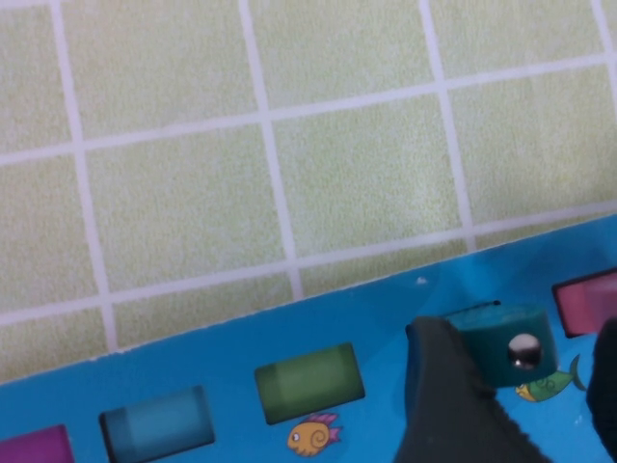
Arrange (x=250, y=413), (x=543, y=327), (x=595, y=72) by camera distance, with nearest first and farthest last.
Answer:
(x=543, y=327)
(x=250, y=413)
(x=595, y=72)

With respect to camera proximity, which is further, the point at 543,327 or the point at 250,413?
the point at 250,413

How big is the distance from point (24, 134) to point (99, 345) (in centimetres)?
5.9

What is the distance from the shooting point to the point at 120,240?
154 millimetres

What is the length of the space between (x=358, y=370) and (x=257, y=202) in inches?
2.02

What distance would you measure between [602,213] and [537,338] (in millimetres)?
67

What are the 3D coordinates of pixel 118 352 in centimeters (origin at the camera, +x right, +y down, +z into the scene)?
(-4.7, 2.8, 14.5)

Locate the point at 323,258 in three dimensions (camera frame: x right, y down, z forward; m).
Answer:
(0.004, 0.005, 0.157)

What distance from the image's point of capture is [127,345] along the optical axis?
0.150 m

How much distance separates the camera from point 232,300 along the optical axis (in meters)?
0.154

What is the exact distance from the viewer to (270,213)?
157 mm

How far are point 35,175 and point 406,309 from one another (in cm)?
10.2

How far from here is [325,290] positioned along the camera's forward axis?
0.510 feet

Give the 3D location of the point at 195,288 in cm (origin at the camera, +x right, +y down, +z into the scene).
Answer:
(-3.0, 1.3, 15.4)

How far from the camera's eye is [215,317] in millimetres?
153

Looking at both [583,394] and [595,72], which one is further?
[595,72]

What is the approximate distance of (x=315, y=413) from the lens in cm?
14.6

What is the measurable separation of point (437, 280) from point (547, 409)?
0.041 meters

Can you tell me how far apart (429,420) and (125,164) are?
0.112m

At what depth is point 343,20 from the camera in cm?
16.4

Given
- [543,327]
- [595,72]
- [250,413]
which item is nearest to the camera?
[543,327]

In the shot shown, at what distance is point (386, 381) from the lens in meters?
0.146
